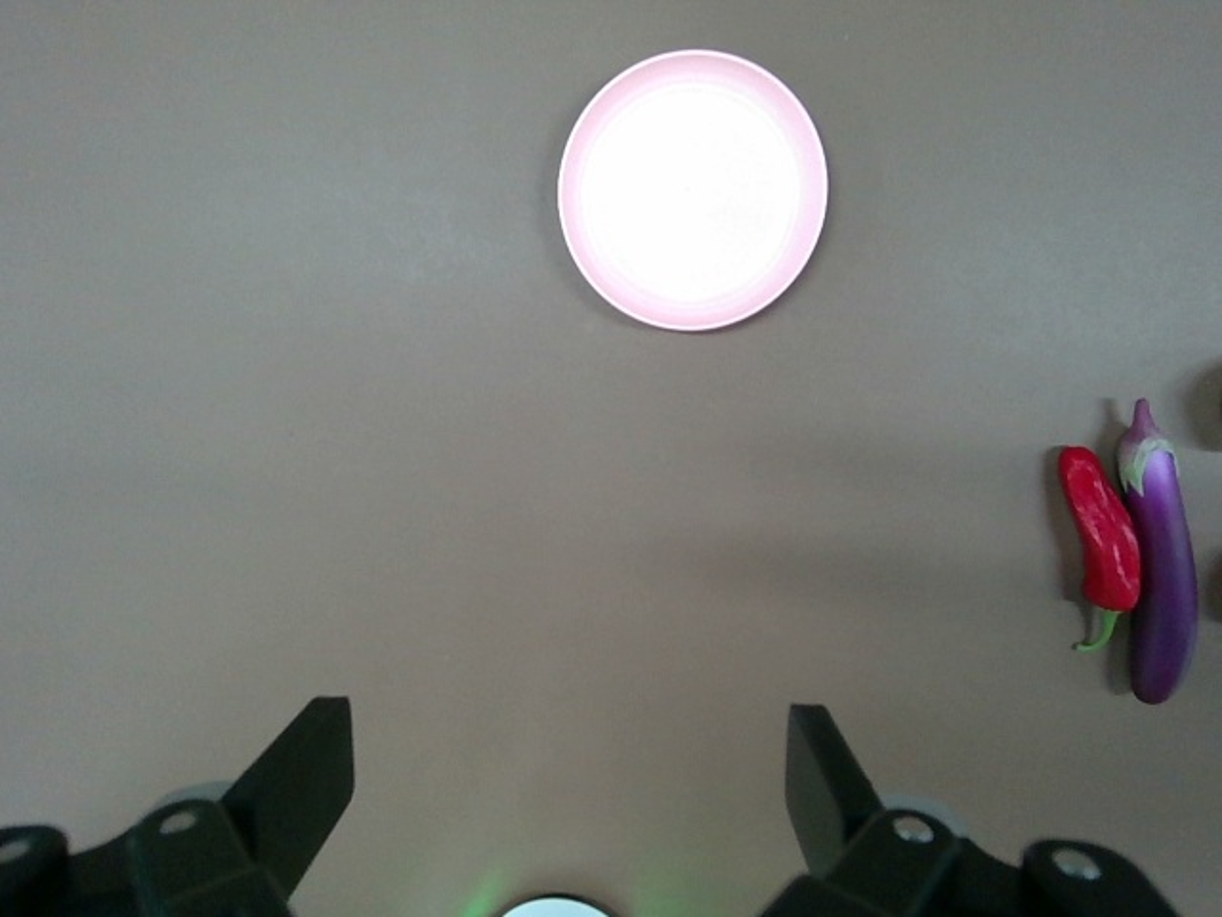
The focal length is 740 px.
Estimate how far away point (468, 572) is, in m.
0.64
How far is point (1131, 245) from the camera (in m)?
0.56
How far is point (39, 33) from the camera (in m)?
0.57
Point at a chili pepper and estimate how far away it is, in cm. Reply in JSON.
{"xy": [1100, 516], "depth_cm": 57.0}
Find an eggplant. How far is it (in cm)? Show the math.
Pixel: (1159, 648)
Edges: (1152, 416), (1167, 699)
Span in pixels = sqrt((1167 - 1152)**2 + (699 - 416)**2) = 283 px
True span ~ 23.0 cm
Depth = focal length * true span / span in pixels = 740 * 23.0 / 283 = 60.1 cm
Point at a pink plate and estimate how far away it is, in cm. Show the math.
Pixel: (694, 170)
Edges: (692, 50), (692, 329)
Span in pixels = 329 - 50 = 279 px
True span ~ 19.9 cm
Depth = focal length * true span / span in pixels = 740 * 19.9 / 279 = 52.8 cm
